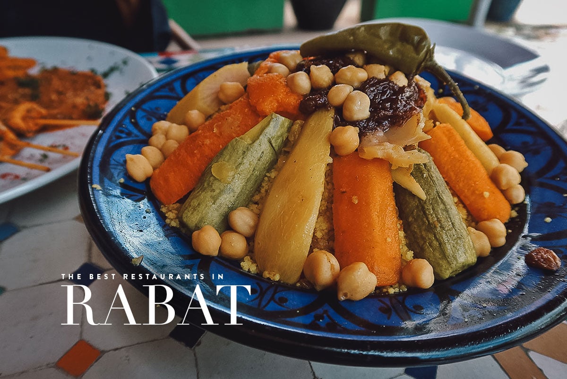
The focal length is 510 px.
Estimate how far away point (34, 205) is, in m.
0.31
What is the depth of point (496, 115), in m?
0.32
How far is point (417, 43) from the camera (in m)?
0.26
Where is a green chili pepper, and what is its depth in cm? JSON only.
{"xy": [388, 50], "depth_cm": 26.0}
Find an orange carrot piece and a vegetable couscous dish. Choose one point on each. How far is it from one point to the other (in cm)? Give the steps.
Orange carrot piece: pixel (365, 216), depth ≈ 23.0 cm
Vegetable couscous dish: pixel (335, 168), depth ≈ 24.5 cm
Gap in the image plane ≈ 2.6 cm
Depth gap = 24.5 − 23.0 = 1.5 cm
Distance = √(gap in the image plane² + depth gap²) = √(2.6² + 1.5²) = 3.0 cm
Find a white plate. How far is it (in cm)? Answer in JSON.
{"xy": [482, 56], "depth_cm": 44.2}
